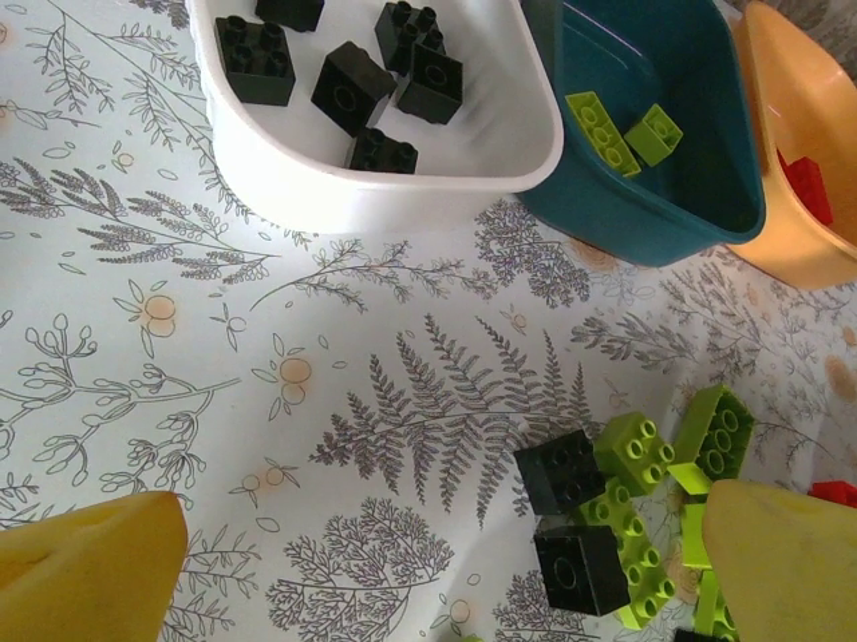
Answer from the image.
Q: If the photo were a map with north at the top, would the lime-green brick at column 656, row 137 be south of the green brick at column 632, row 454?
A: No.
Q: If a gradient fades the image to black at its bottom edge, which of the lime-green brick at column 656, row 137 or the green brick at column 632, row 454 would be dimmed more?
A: The green brick.
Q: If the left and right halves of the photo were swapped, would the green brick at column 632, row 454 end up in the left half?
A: Yes.
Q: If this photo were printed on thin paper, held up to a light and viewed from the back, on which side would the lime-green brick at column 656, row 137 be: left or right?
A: Left.
